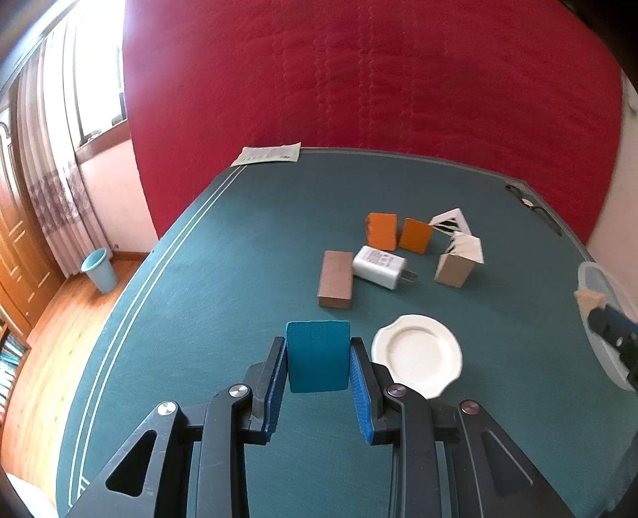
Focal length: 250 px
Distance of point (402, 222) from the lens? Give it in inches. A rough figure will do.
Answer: about 12 in
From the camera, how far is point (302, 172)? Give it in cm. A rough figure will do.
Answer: about 41 cm
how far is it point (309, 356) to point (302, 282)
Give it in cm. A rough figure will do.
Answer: about 12 cm
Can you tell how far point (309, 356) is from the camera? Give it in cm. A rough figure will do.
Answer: about 11 cm
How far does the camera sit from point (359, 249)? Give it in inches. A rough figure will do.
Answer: about 10 in
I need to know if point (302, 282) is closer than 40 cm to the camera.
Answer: yes
